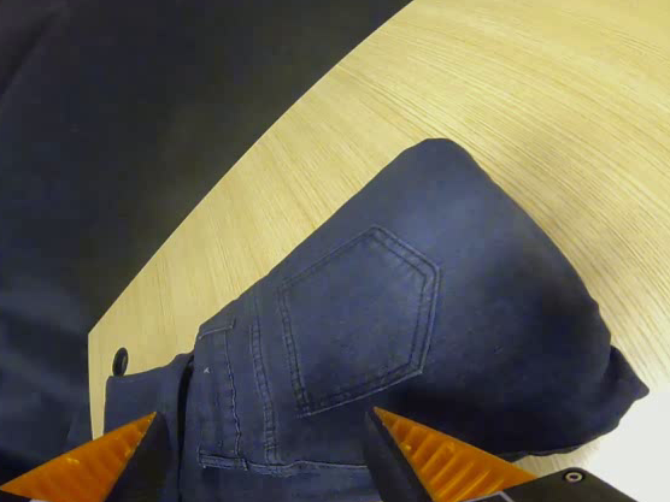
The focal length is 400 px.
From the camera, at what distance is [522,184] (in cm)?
25.0

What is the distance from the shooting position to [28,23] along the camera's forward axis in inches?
7.57

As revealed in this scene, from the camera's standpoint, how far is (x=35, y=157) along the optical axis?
301 mm

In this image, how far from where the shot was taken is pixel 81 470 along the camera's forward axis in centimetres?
7.8

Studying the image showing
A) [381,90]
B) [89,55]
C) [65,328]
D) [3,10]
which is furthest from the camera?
[65,328]

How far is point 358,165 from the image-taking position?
0.35 meters

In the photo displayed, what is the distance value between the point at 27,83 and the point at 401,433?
0.41 m

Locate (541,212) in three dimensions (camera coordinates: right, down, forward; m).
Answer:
(0.142, -0.029, 0.235)

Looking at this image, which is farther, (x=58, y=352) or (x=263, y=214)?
(x=58, y=352)

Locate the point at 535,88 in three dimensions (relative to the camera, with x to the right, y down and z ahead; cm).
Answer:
(17.2, -14.6, 25.9)

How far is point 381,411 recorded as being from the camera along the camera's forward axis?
14.2 centimetres

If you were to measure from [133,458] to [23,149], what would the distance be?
37.2cm

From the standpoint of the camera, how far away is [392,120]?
13.38 inches

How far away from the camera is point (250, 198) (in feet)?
1.38

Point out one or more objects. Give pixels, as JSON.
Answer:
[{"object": "jeans", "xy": [446, 320]}, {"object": "tabletop", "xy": [566, 92]}, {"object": "back pocket", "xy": [356, 320]}]

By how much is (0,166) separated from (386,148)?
1.285ft

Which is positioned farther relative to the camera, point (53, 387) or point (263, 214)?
point (53, 387)

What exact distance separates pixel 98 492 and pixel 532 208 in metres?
0.28
